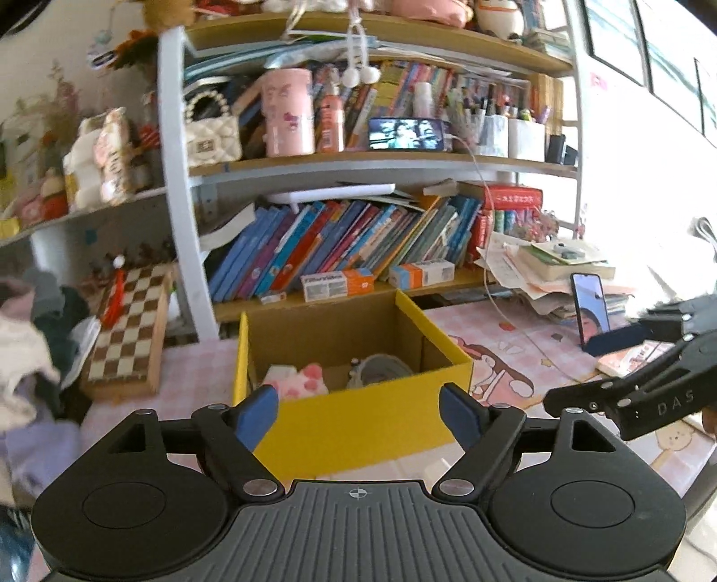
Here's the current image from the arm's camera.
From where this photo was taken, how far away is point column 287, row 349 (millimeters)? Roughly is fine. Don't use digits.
Four hundred eighty-nine millimetres
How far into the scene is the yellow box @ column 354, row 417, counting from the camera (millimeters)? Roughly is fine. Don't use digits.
Three hundred five millimetres
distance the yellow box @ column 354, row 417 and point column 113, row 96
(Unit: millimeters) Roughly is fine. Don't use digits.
Eight hundred fifty-eight millimetres
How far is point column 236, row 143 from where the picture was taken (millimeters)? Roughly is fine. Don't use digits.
Five hundred four millimetres
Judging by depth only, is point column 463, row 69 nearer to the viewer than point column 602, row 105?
Yes
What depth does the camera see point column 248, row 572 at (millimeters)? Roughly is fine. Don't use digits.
Thirty-seven millimetres
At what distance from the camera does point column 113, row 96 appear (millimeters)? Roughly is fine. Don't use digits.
Five hundred five millimetres
